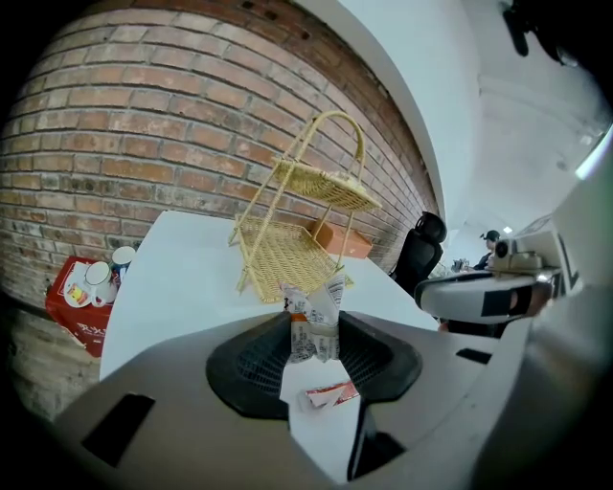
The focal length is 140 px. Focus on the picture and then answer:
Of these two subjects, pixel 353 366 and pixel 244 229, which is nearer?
pixel 353 366

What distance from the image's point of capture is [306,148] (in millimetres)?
420

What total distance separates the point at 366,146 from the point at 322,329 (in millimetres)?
675

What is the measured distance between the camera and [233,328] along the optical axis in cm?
6.3

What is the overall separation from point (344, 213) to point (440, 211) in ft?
5.605

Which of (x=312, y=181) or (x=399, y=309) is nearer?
(x=312, y=181)

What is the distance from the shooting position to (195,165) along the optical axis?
0.294m

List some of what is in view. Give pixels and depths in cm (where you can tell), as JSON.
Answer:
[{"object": "crumpled packet", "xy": [321, 297], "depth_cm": 9.8}, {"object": "red packet", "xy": [331, 391]}]

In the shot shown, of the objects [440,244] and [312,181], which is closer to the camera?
[312,181]

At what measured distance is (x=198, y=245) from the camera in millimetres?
270

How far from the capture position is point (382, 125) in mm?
489

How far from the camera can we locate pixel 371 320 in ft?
0.252

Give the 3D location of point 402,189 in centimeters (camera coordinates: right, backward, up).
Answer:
(61.5, -81.8, 35.5)

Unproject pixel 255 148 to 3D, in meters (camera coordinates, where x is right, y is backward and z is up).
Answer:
(-0.150, -0.350, 0.266)

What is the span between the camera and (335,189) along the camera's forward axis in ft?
0.577

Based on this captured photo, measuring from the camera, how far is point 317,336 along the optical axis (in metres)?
0.089

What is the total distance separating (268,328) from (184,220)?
0.406 m

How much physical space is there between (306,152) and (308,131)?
276 mm
